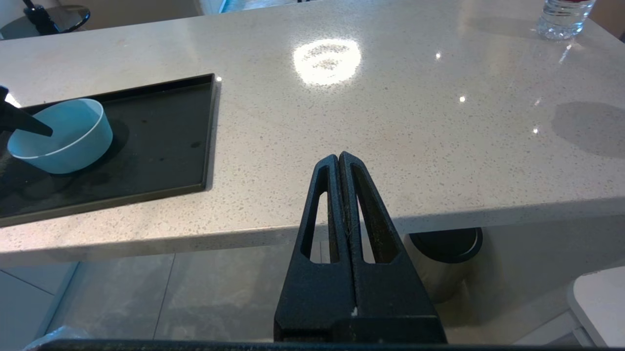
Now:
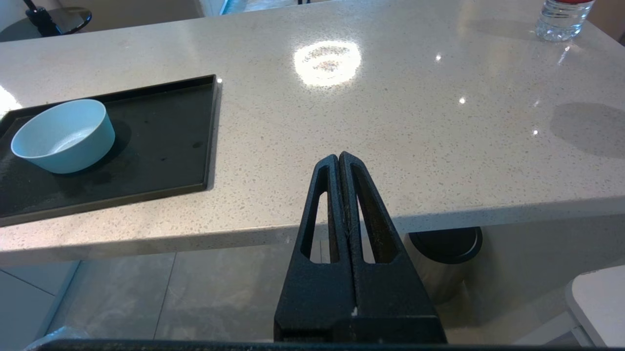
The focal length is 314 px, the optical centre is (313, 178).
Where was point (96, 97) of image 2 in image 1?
[94, 97]
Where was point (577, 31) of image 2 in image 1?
[579, 29]
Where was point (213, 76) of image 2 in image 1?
[211, 75]
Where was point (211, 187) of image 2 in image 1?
[209, 187]
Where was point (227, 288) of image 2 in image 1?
[227, 287]
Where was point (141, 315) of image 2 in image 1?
[141, 314]
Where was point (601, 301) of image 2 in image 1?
[603, 302]
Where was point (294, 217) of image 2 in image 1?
[293, 218]
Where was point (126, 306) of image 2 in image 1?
[126, 305]
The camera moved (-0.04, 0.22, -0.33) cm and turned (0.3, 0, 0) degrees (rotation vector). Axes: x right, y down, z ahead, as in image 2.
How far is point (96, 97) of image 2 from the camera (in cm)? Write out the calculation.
Match in image 1: (94, 97)
Lens distortion: small
Without the rotation = (94, 97) rotated by (-0.3, 0, 0) degrees = (94, 99)
Disparity in x = 94 - 96 = -2 px, too small to triangulate
Estimated depth ~ 50.4 cm
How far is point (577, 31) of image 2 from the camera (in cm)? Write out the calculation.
Match in image 1: (579, 29)
Lens distortion: small
Without the rotation = (579, 29) rotated by (-0.3, 0, 0) degrees = (578, 31)
Disparity in x = 578 - 577 = 1 px, too small to triangulate
Estimated depth ~ 49.0 cm
